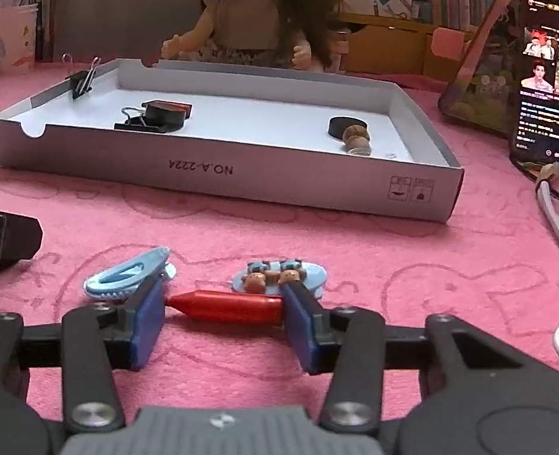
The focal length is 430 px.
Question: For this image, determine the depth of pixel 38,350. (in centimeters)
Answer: Approximately 8.4 cm.

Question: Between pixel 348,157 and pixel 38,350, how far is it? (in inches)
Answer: Looks like 7.5 in.

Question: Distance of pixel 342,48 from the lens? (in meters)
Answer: Roughly 0.538 m.

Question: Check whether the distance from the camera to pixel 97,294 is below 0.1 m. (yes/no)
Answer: no

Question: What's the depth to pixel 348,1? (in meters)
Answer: Depth: 0.558 m.

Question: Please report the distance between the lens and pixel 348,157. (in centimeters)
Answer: It's 23.8 cm away.

